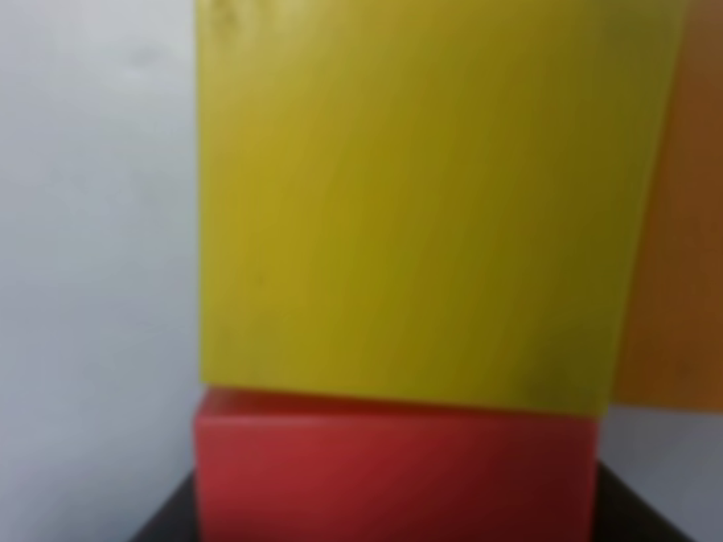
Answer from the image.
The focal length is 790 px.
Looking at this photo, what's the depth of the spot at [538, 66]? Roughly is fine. Roughly 73mm
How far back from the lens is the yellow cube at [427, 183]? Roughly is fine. Roughly 76mm
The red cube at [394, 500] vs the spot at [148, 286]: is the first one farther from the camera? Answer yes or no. No
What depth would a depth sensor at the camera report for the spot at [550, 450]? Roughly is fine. Roughly 86mm
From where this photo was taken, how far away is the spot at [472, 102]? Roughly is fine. Roughly 74mm
